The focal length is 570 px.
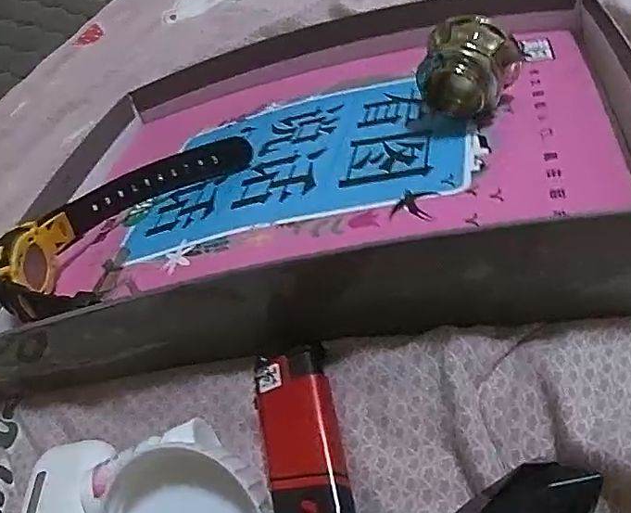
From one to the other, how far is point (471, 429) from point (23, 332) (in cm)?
16.9

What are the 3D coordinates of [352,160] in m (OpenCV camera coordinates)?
(0.014, -0.042, 0.246)

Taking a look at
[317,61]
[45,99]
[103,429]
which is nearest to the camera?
[103,429]

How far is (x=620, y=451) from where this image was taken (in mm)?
112

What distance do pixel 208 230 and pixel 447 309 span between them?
0.125m

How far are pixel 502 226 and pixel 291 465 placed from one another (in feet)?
0.276

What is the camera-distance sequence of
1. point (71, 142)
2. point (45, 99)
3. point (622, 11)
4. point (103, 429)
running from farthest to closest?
point (45, 99)
point (71, 142)
point (622, 11)
point (103, 429)

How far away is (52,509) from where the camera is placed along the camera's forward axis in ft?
0.558

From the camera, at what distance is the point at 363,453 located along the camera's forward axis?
0.149 m

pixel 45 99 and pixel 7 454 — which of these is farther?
pixel 45 99

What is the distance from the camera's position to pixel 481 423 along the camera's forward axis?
0.138 m

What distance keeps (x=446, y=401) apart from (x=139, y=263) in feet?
0.533

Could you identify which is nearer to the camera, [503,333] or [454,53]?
[503,333]

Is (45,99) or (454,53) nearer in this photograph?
(454,53)

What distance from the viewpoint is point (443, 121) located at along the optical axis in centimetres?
24.8

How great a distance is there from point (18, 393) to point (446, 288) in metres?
0.202

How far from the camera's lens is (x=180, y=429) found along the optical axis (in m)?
0.161

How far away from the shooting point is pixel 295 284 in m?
0.161

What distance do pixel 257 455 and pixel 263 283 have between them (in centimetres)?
5.1

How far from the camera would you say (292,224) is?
225 millimetres

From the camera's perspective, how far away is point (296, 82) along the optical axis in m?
0.345

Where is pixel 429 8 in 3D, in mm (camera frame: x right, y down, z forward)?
(56, -151, 314)

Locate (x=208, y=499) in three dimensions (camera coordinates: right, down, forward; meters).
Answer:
(-0.032, 0.063, 0.143)
